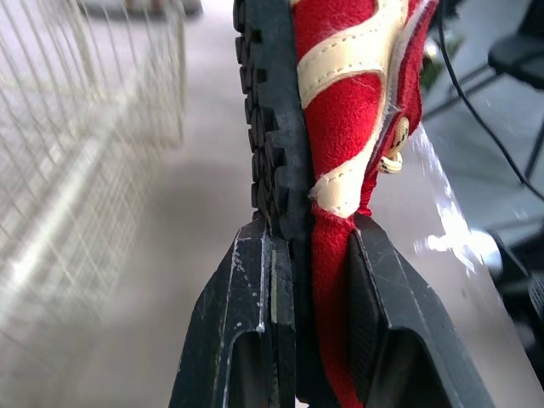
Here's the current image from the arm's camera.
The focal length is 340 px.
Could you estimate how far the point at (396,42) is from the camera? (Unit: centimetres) 8.0 cm
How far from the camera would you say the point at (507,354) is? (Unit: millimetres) 200 mm
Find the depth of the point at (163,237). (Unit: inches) 8.3 in
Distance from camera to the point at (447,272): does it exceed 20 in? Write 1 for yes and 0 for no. 0
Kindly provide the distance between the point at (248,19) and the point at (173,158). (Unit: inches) 7.2 in
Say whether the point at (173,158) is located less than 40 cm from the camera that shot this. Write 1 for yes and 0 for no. 1
